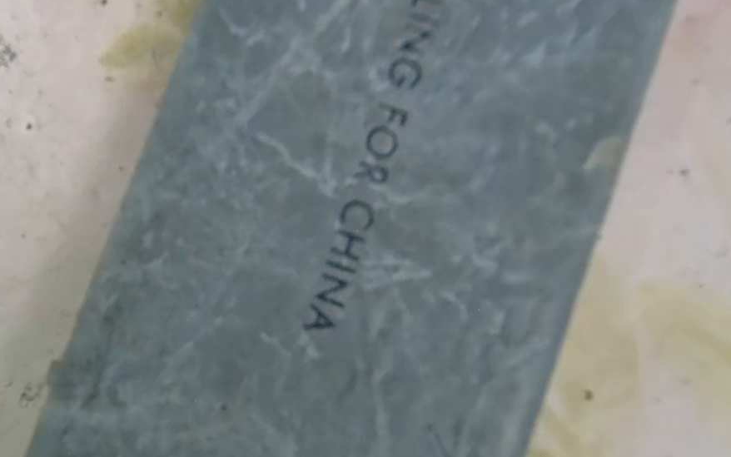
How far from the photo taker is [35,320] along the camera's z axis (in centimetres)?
10.0

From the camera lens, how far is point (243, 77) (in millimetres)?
85

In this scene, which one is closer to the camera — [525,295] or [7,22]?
[525,295]

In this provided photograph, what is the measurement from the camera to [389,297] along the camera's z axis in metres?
0.079

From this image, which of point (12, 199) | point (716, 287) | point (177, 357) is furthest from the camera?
point (716, 287)

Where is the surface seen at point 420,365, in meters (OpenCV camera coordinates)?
(0.007, 0.018, 0.078)

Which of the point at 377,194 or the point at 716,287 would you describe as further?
the point at 716,287

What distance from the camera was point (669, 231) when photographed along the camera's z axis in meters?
0.127

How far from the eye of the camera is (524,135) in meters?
0.088

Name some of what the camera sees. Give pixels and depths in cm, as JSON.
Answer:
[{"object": "eyeglass case", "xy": [326, 240], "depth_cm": 8.0}]

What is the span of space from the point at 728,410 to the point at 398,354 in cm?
7.9

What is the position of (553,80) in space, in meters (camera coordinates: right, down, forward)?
(0.025, -0.019, 0.091)

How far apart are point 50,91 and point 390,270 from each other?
82 mm

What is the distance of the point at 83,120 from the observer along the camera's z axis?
11.1cm

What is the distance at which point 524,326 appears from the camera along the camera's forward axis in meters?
0.081

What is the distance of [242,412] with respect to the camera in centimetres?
7.2

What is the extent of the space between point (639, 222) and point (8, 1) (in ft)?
0.450
